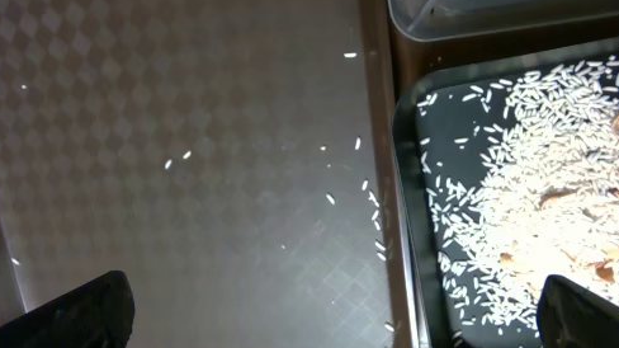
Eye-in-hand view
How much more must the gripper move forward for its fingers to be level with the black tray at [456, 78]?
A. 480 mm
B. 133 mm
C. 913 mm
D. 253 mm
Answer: B
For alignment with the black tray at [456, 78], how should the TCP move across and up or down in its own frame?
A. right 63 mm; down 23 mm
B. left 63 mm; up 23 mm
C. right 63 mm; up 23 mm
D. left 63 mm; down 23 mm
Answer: C
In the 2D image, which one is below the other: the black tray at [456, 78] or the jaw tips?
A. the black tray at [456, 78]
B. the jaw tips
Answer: B
